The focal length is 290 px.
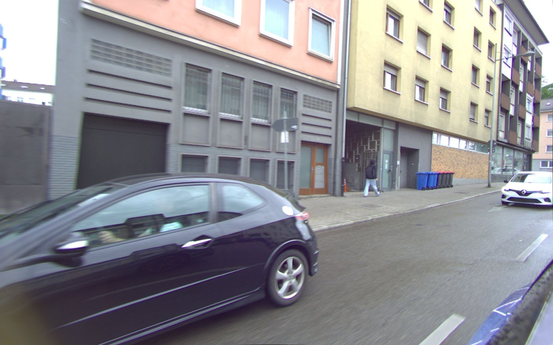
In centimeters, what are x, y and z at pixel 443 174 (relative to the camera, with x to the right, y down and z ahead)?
(1111, 30, 1857)

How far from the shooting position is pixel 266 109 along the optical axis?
11108mm

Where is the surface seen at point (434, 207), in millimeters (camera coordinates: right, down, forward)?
(6381, 1446, 11314)

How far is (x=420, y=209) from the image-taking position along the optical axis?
414 inches

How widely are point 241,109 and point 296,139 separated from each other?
268cm

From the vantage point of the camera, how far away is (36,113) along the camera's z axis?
6752 millimetres

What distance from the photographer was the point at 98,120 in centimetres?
777

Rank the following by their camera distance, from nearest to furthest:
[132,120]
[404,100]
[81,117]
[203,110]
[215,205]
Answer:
[215,205]
[81,117]
[132,120]
[203,110]
[404,100]

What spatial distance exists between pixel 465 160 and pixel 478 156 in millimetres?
2698

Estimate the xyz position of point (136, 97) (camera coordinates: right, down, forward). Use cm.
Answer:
(-382, -194, 800)

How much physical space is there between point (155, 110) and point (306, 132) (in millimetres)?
6011

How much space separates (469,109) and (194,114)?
20.9 m

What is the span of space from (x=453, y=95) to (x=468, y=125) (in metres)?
3.29

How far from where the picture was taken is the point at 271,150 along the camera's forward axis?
35.6 feet

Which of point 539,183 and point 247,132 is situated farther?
point 539,183

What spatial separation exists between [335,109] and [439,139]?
34.9 feet

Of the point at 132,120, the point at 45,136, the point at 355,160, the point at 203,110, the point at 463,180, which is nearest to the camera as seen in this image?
the point at 45,136

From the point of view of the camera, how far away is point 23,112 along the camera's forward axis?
6.62 metres

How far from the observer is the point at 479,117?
22.6 metres

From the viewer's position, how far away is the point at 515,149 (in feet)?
100.0

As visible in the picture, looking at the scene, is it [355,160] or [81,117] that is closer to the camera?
[81,117]

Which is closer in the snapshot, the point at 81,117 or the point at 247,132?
the point at 81,117

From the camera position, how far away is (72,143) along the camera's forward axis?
7.15 m
